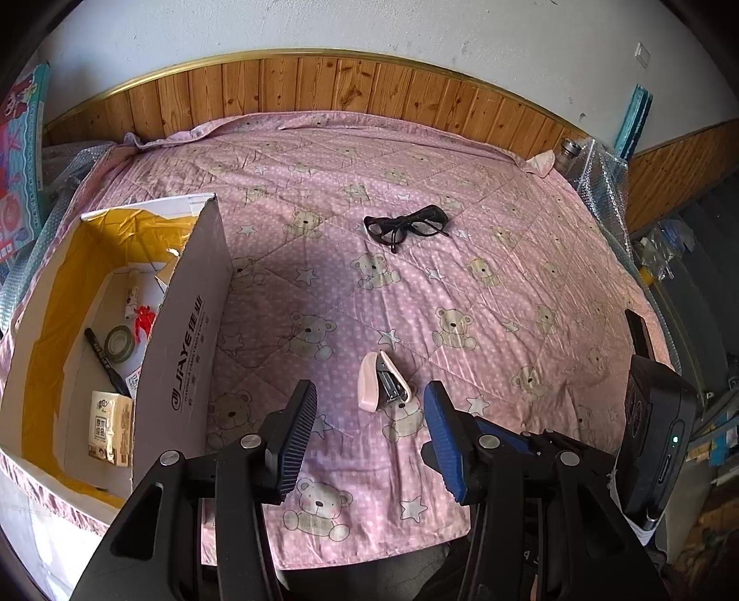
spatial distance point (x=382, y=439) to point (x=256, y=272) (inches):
10.0
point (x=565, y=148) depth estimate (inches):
24.5
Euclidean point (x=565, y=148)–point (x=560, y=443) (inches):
35.6
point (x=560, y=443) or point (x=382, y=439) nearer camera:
point (x=560, y=443)
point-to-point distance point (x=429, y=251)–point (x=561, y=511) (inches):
15.7
